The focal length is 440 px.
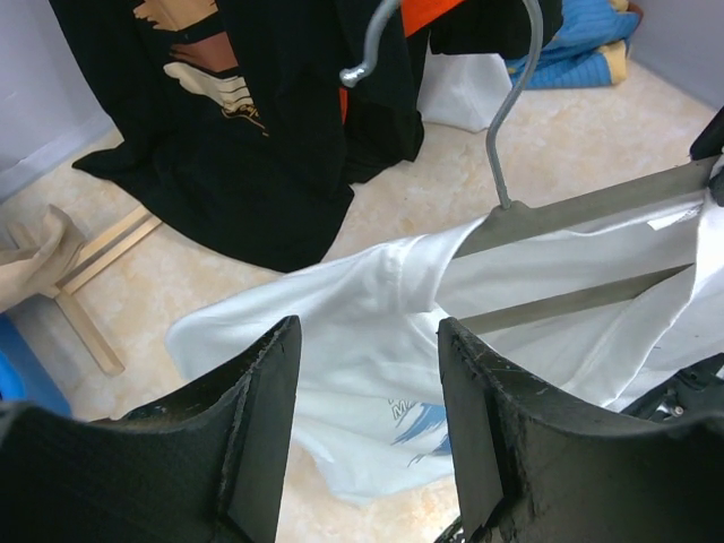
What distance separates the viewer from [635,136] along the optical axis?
59.9 centimetres

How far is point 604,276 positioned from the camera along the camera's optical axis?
18.5cm

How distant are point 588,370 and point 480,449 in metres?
0.14

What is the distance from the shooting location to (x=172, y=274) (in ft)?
1.87

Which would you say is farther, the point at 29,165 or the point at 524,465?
the point at 29,165

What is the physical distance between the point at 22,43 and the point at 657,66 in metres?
0.87

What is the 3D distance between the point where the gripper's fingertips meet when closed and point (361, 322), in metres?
0.04

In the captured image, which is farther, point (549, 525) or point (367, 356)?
point (367, 356)

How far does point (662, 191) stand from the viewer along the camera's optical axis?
0.483ft

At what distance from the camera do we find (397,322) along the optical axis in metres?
0.18

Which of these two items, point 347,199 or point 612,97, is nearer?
point 347,199

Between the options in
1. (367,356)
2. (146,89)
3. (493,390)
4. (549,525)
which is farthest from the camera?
(146,89)

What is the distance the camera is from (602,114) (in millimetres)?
615

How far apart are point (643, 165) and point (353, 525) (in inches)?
22.41

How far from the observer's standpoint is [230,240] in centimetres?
56.4

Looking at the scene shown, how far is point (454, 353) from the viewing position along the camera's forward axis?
12.4cm

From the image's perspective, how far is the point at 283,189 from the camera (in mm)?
559

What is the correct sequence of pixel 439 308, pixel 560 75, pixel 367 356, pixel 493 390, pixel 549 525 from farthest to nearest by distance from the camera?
pixel 560 75 → pixel 367 356 → pixel 439 308 → pixel 493 390 → pixel 549 525

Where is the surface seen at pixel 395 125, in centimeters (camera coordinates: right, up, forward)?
(3.3, 17.8, 53.4)

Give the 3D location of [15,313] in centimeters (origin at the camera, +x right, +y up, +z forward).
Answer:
(-45.5, -5.4, 56.3)

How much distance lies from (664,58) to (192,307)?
2.432 feet

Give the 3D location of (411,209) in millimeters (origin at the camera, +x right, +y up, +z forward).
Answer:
(57, 82, 580)

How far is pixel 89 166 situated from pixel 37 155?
9.8 cm

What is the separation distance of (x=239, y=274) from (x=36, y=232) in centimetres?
30.4

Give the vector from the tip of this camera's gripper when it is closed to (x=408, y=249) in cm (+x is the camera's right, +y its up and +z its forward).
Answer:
(1.4, 2.7, 1.3)

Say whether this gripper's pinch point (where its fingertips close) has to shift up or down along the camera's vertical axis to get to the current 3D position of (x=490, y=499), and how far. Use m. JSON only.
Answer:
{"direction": "down", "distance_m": 0.025}

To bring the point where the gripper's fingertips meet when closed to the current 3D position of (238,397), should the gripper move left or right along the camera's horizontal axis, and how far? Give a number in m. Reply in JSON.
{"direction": "left", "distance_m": 0.026}
